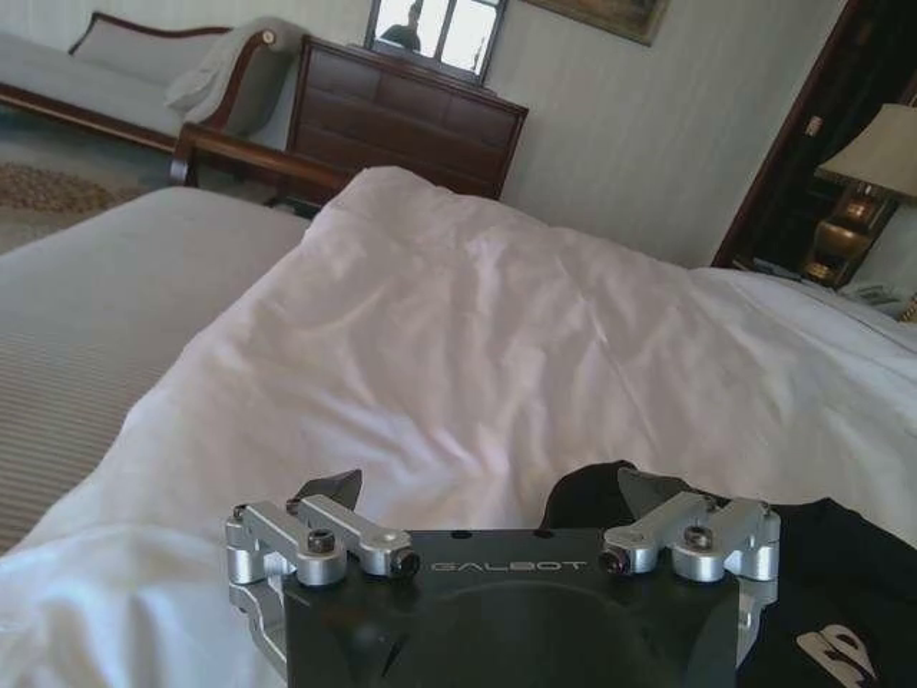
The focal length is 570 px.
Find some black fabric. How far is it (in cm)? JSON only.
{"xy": [846, 605], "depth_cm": 41.6}
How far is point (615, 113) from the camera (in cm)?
332.5
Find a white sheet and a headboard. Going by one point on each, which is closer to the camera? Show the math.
White sheet: at (447, 344), depth ~ 67.4 cm
Headboard: at (367, 111), depth ~ 284.4 cm
Comparison: 67.4 < 284.4
Closer to the camera: white sheet
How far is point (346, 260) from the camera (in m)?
0.771
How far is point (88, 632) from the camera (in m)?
0.244
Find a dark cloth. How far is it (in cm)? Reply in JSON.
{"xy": [399, 35], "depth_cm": 308.6}
